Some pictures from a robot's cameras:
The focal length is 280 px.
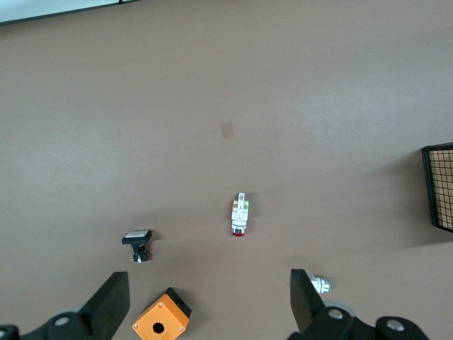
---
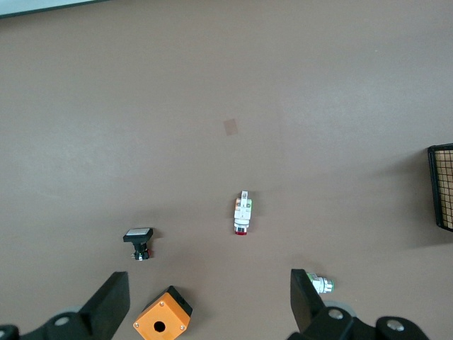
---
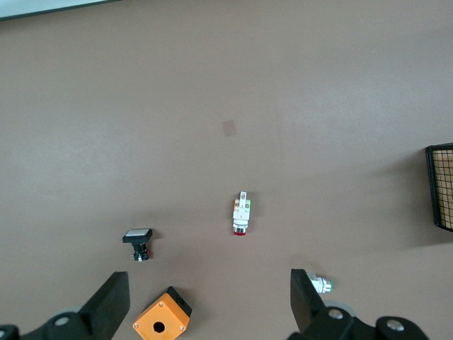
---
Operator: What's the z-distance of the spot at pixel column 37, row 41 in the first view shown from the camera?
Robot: Roughly 554 mm.
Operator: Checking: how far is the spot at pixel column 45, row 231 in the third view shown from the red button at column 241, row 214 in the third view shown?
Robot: Roughly 414 mm.
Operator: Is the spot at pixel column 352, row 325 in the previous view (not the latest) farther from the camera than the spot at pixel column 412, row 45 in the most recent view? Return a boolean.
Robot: False
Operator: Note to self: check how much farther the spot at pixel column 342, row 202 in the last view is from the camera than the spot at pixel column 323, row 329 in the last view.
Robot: Roughly 439 mm.
